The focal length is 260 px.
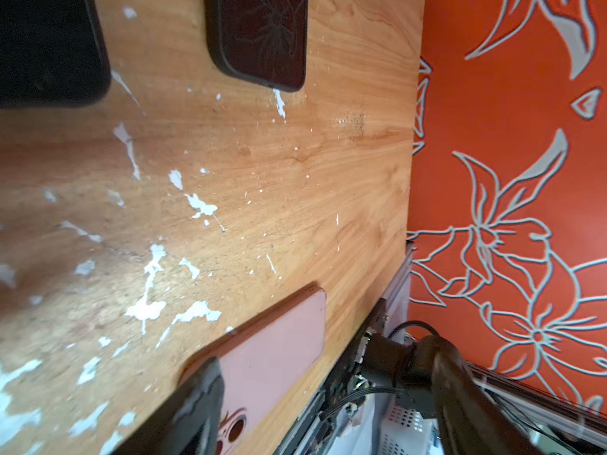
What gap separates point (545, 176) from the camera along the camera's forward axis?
1.454 ft

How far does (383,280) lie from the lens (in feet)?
1.517

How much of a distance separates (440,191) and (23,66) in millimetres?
617

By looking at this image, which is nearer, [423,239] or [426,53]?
[426,53]

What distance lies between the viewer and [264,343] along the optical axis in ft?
0.691

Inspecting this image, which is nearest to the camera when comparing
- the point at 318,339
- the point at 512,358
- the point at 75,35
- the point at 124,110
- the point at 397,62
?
the point at 75,35

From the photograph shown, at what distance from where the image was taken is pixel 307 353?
271 mm

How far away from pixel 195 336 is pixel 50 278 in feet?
0.256

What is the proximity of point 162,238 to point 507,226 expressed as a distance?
1.997 ft

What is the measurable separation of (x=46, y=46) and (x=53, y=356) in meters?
0.104

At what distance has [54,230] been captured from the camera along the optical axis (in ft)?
0.344

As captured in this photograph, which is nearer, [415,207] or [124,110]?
[124,110]

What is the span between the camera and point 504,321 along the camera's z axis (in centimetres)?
56.4

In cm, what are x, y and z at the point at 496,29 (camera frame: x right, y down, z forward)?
(33.6, -32.3, 42.2)

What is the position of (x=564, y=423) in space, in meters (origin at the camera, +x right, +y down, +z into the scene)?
(0.554, 0.389, 0.530)

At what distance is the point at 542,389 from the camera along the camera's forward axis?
562 mm

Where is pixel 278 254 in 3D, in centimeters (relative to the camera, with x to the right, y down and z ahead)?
(-1.9, 2.0, 21.3)

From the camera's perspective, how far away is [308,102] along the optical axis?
0.206 m

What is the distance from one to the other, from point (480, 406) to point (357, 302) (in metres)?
0.326

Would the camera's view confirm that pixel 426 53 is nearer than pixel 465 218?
Yes

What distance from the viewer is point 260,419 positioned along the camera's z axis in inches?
9.08

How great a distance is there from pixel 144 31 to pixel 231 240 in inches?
4.11

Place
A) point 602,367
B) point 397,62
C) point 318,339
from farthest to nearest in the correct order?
point 602,367, point 397,62, point 318,339
